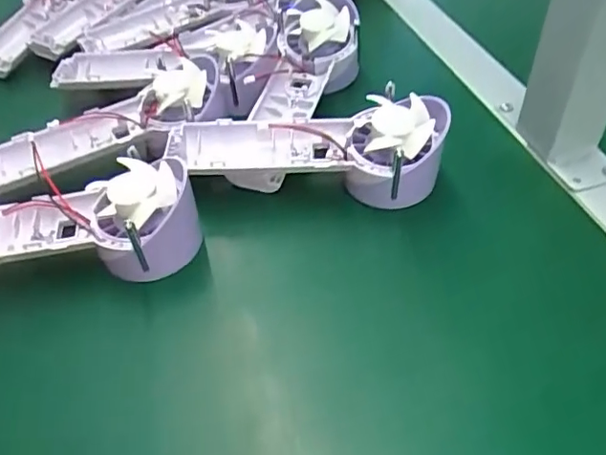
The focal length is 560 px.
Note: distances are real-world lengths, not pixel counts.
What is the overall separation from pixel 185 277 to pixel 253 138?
10.1 cm

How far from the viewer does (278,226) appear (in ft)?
1.248

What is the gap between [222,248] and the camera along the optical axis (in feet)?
1.250

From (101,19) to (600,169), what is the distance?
1.396 ft

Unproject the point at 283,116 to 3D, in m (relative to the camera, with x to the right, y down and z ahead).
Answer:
(-0.014, -0.081, 0.403)

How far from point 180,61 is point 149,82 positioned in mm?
27

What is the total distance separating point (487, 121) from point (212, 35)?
231 mm

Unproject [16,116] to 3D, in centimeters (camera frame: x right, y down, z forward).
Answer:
(-23.7, -9.2, 46.0)

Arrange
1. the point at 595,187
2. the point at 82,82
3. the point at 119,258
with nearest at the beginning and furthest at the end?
the point at 119,258
the point at 595,187
the point at 82,82

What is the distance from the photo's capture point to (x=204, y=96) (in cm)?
39.0

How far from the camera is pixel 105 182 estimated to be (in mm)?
323

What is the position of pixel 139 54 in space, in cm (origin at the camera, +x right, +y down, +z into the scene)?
(-13.1, -13.9, 44.5)

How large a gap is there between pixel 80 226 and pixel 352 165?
0.167m

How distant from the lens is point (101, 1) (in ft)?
1.610

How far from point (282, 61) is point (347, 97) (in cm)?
6.4

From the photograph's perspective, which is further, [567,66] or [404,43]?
[404,43]

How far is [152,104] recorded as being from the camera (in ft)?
1.256

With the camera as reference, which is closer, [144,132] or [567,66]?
[567,66]

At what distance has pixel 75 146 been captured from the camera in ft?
1.235

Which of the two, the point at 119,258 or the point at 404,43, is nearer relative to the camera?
the point at 119,258

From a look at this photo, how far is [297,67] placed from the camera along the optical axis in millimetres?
429

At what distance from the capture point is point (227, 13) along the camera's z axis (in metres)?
0.492

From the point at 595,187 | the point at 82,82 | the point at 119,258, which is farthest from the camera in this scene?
the point at 82,82
